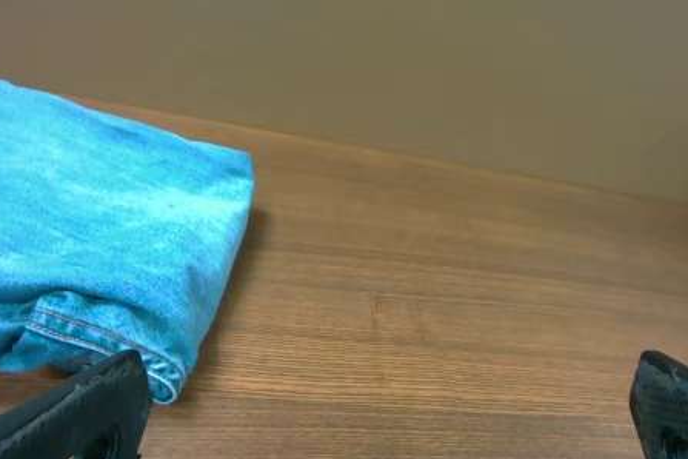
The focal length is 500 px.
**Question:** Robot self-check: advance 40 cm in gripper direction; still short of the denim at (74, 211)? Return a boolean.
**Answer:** False

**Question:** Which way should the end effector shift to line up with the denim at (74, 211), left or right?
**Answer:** Left

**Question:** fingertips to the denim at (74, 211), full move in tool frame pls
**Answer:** Left: 20.1 cm; down: 7.1 cm; forward: 20.5 cm

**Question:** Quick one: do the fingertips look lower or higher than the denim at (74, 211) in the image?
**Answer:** Lower

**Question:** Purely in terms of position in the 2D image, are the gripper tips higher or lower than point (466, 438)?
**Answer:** Higher

